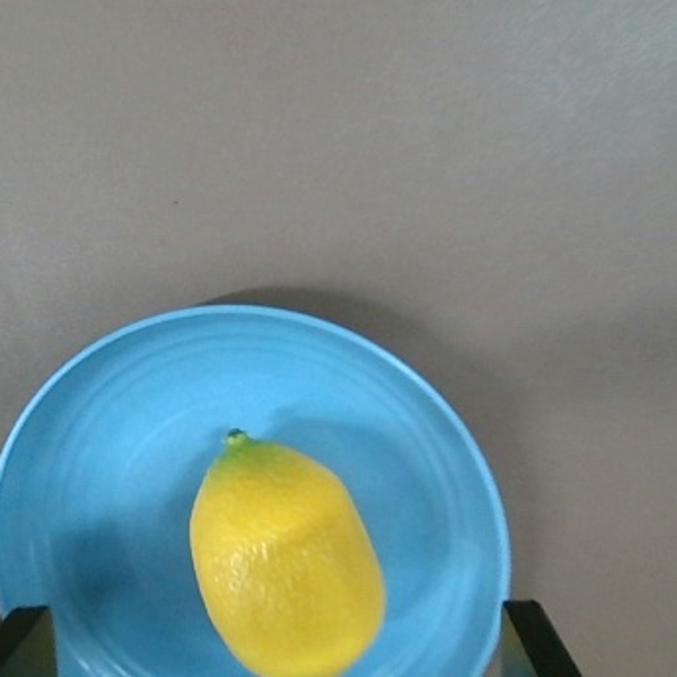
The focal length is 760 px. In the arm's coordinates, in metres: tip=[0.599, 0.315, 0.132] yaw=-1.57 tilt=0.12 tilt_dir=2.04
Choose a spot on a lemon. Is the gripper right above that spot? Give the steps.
Lemon: at (288, 570)
Going straight down, the gripper lands at: (322, 476)
Offset right in the picture ≈ -0.008 m
Offset up in the picture ≈ -0.023 m
Picture right, in the arm's axes = (cos(yaw), sin(yaw)) = (cos(-1.57), sin(-1.57)) = (0.001, -1.000)
Picture up, in the arm's axes = (-sin(yaw), cos(yaw)) = (1.000, 0.001)
Move = offset right × picture right + offset up × picture up = -0.008 × (0.001, -1.000) + (-0.023) × (1.000, 0.001) = (-0.023, 0.008) m
New position = tip + move = (0.599, 0.315) + (-0.023, 0.008) = (0.576, 0.323) m
Distance to move = √((-0.023)² + 0.008²) = 0.024 m
Lined up (within 0.02 m)? 0.024 ≥ 0.02, so no
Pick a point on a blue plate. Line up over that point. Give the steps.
Blue plate: at (110, 452)
Going straight down, the gripper lands at: (322, 476)
Offset right in the picture ≈ -0.082 m
Offset up in the picture ≈ -0.003 m
Picture right, in the arm's axes = (cos(yaw), sin(yaw)) = (cos(-1.57), sin(-1.57)) = (0.001, -1.000)
Picture up, in the arm's axes = (-sin(yaw), cos(yaw)) = (1.000, 0.001)
Move = offset right × picture right + offset up × picture up = -0.082 × (0.001, -1.000) + (-0.003) × (1.000, 0.001) = (-0.003, 0.082) m
New position = tip + move = (0.599, 0.315) + (-0.003, 0.082) = (0.596, 0.397) m
Distance to move = √((-0.003)² + 0.082²) = 0.082 m
Lined up before moving (within 0.02 m)? 0.082 ≥ 0.02, so no
